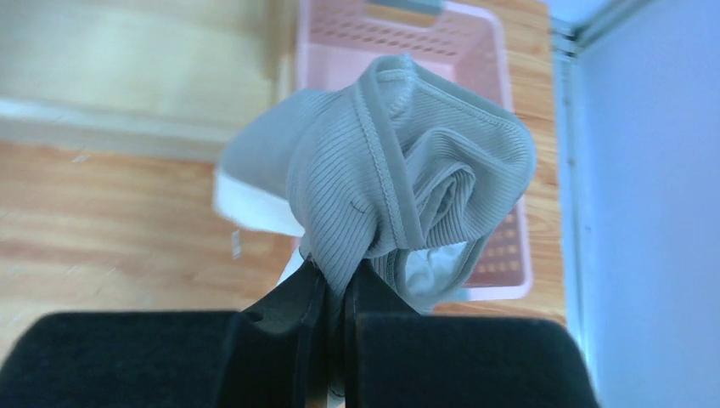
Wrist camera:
<question>What depth does the camera see the spot at [554, 302] at? Round it. Tell me briefly.</question>
<answer>I'd say 42 cm.</answer>
<question>I want to know how far the spot at [578, 384] is from the camera. Round it. Tell me briefly.</question>
<answer>The spot at [578, 384] sits about 3 cm away.</answer>
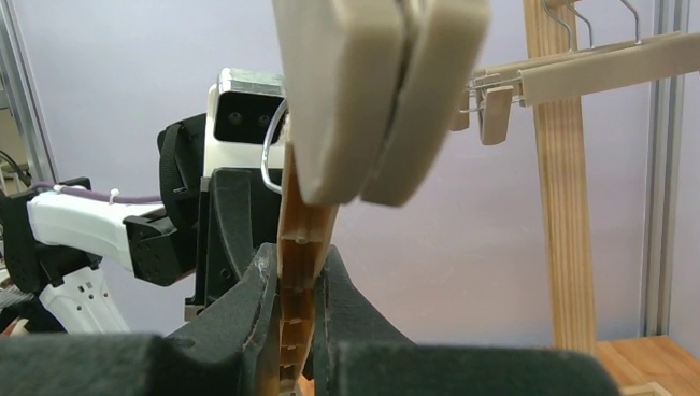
<question>What depth does the camera see the spot at [522, 279] at? Round it. Tell me briefly.</question>
<answer>I'd say 83 cm.</answer>
<question>I want to know how far the spot at [493, 171] is from the camera. Round it. Tell me briefly.</question>
<answer>The spot at [493, 171] sits about 78 cm away.</answer>
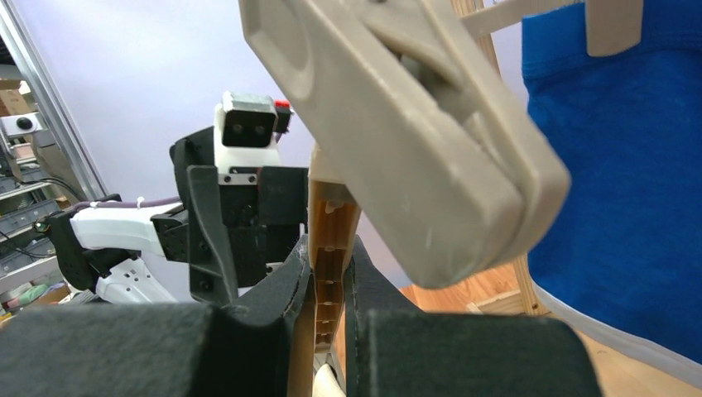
<question>What depth does the camera see the spot at [582, 21] at? Round it. Tell me briefly.</question>
<answer>I'd say 17 cm.</answer>
<question>I want to know how far the spot at [212, 49] is from the camera. Round it. Tell me briefly.</question>
<answer>The spot at [212, 49] sits about 70 cm away.</answer>
